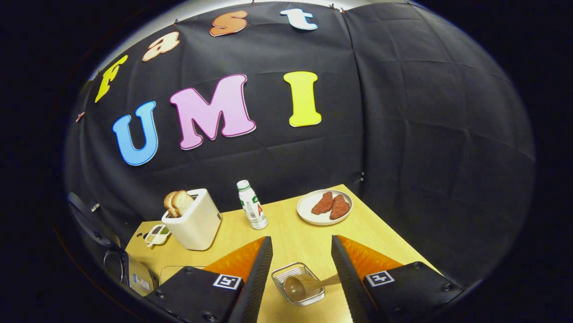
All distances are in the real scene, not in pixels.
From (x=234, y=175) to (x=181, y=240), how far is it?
418mm

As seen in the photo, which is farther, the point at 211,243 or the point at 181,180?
the point at 181,180

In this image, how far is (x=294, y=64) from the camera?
65.2cm

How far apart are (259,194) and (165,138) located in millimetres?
579

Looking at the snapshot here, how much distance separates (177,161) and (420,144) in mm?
1156

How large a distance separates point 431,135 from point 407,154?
6.98 inches

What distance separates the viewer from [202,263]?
360mm

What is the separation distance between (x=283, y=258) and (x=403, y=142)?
0.773 m

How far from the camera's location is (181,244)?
0.394m

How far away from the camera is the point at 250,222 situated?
0.520 metres

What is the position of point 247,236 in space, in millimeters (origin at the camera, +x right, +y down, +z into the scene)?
(-144, 292, 489)

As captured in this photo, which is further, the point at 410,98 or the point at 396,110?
the point at 396,110

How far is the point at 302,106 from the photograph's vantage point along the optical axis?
2.362ft

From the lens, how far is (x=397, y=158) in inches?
26.69

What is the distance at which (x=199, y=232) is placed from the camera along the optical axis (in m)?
0.410

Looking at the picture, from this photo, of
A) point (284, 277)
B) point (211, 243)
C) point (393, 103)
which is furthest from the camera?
point (393, 103)

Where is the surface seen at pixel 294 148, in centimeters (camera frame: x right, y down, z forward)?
(3.7, -7.3, 76.4)

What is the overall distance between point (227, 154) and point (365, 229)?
2.112 feet

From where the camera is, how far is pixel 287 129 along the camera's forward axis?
0.733 meters

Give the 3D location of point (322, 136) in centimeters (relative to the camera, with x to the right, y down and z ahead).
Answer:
(18.4, -14.4, 78.5)

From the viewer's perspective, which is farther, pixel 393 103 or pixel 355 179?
pixel 355 179

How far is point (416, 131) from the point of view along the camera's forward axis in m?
0.556

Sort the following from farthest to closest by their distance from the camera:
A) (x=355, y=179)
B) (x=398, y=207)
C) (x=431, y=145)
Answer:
(x=355, y=179), (x=398, y=207), (x=431, y=145)
